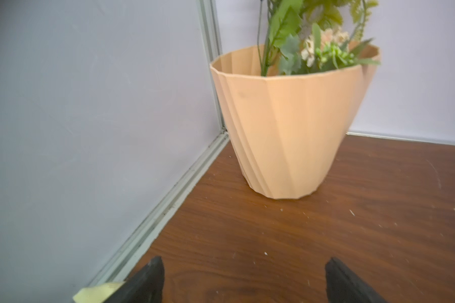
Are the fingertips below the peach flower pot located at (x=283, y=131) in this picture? Yes.
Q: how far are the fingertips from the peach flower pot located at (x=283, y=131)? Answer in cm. 12.2cm.
